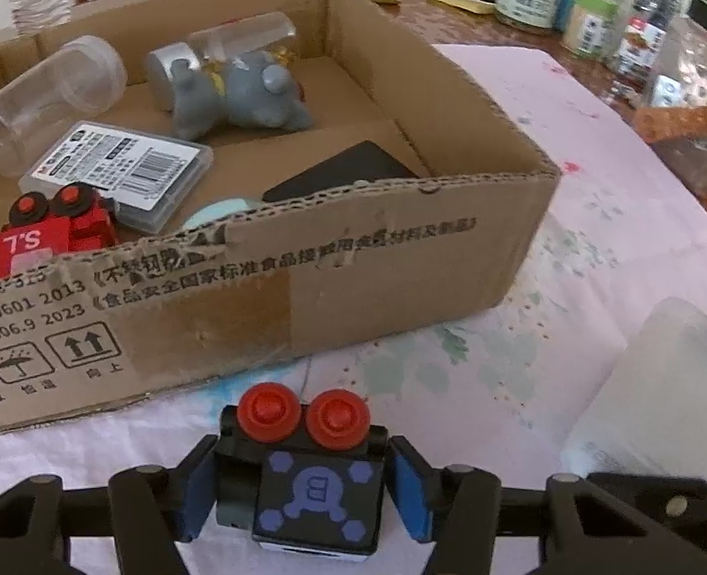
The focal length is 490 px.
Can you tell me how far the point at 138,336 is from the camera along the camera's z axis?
0.445ft

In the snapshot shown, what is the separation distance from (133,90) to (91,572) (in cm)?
29.1

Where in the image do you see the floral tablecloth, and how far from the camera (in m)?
[606,206], 0.274 m

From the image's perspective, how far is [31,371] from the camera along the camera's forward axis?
12.7cm

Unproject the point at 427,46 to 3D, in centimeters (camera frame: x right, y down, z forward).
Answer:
(3.7, -11.7, 21.4)

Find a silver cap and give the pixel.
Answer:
(161,81)

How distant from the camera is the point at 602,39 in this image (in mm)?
434

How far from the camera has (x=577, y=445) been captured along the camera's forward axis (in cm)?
15.8

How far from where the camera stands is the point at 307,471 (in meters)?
0.12

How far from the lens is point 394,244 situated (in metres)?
0.15

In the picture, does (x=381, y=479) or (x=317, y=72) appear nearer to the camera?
(x=381, y=479)

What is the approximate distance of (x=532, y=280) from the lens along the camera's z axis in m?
0.22

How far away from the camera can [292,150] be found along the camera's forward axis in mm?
239

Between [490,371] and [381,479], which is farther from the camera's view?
[490,371]

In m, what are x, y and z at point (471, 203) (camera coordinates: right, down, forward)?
(0.036, -0.026, 0.144)

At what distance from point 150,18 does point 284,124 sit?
0.437 feet

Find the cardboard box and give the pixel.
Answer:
(195, 311)

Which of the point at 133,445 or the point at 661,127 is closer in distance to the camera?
the point at 133,445

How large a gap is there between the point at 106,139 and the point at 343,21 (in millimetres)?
178

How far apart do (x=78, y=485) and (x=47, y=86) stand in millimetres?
203
